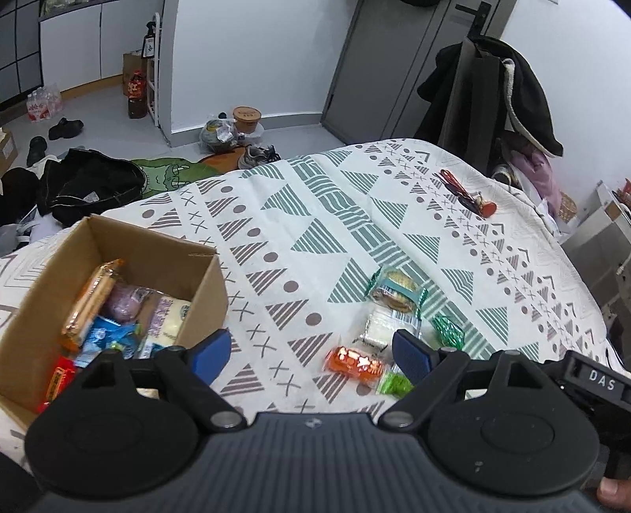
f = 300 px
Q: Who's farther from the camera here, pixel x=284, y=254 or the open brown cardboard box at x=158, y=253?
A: pixel x=284, y=254
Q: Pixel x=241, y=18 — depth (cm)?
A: approx. 89.4 centimetres
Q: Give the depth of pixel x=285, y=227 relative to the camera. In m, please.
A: approx. 0.399 metres
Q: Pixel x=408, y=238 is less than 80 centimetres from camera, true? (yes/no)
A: yes
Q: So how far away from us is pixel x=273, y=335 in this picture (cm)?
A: approx. 29.7 centimetres
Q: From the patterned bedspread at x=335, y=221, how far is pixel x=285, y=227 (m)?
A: approx. 0.077 metres
